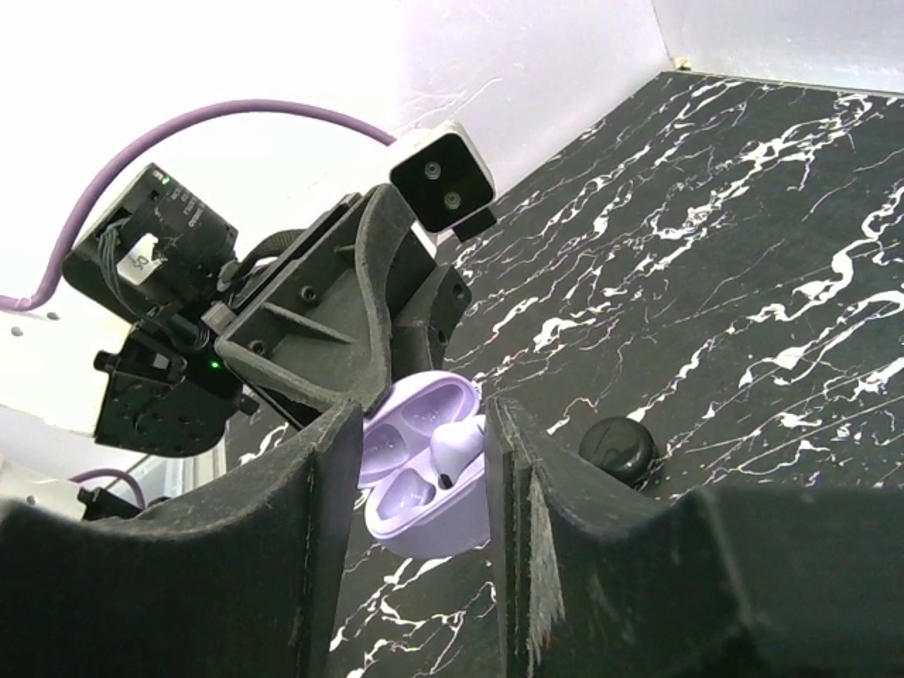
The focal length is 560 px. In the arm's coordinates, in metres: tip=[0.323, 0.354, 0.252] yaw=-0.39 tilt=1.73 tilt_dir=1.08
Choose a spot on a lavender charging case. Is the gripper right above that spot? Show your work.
Lavender charging case: at (421, 521)
Where the gripper would land: (445, 433)
Offset right in the picture ≈ -0.013 m
Offset up in the picture ≈ -0.017 m
Picture right, in the arm's axes = (cos(yaw), sin(yaw)) = (cos(-0.39), sin(-0.39)) = (0.925, -0.380)
Picture up, in the arm's axes = (-sin(yaw), cos(yaw)) = (0.380, 0.925)
Move = offset right × picture right + offset up × picture up = -0.013 × (0.925, -0.380) + (-0.017) × (0.380, 0.925) = (-0.018, -0.011) m
Target = tip + move = (0.323, 0.354) + (-0.018, -0.011) = (0.305, 0.343) m
Distance to move = √((-0.018)² + (-0.011)²) = 0.021 m
Lined up (within 0.02 m)? 0.021 ≥ 0.02, so no
